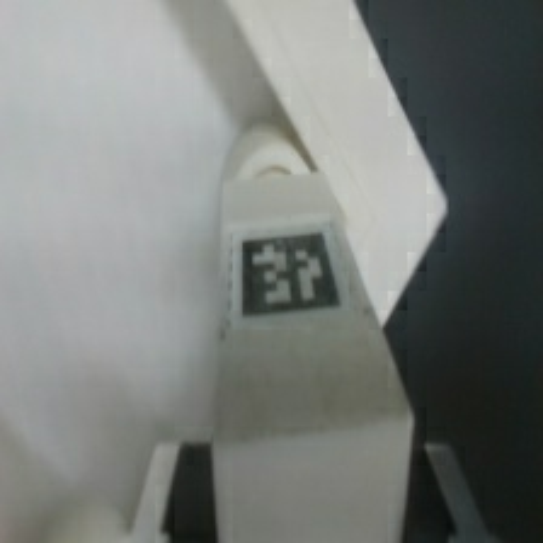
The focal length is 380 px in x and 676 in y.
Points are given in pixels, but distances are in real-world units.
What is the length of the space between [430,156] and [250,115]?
0.253 ft

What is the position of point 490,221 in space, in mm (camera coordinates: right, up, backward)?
(97, 12, -173)

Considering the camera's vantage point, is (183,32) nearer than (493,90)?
Yes

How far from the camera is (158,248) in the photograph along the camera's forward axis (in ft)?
0.479

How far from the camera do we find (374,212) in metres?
0.132

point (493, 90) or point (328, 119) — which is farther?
point (493, 90)

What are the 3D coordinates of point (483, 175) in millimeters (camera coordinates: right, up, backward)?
(91, 23, -168)

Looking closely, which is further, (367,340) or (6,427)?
(6,427)

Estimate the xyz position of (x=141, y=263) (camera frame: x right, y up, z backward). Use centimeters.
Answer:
(-5.1, 0.1, -14.6)

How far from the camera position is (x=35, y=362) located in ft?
0.480

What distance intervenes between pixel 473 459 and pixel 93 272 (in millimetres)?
186

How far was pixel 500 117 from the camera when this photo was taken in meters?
0.164

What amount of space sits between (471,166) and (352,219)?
0.070m

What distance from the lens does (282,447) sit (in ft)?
0.203

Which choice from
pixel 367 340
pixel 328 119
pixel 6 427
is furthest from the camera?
pixel 6 427

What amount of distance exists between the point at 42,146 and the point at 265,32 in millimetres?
82

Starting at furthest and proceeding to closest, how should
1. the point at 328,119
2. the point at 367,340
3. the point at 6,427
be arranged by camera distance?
the point at 6,427 > the point at 328,119 > the point at 367,340

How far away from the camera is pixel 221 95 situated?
0.140 meters

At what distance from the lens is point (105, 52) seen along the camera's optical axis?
13.1 centimetres

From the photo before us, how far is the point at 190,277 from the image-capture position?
15.0cm

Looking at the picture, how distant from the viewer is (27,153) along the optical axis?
0.133 meters

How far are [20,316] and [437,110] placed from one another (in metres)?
0.169

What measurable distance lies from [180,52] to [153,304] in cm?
5.5
